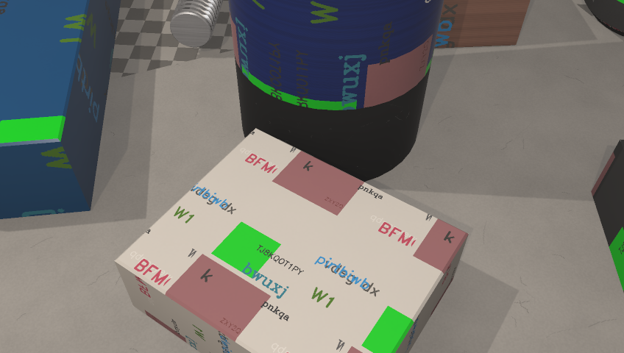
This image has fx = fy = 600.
> Along the camera's viewing axis, how much farther is pixel x=107, y=143 than the box near x=291, y=259 (cm)? Leave out the unit.
7.1
> checking depth order, pixel x=617, y=23 or pixel x=374, y=266 nearer the camera?
pixel x=374, y=266
> From the camera, how far is pixel x=37, y=148 (cm)? Leave out the unit.
19.8
> How much distance separates the camera from pixel x=297, y=314 (cm)? Leave out the unit.
16.7
> Would pixel x=612, y=242 be farther from the viewpoint than pixel x=205, y=276?
yes
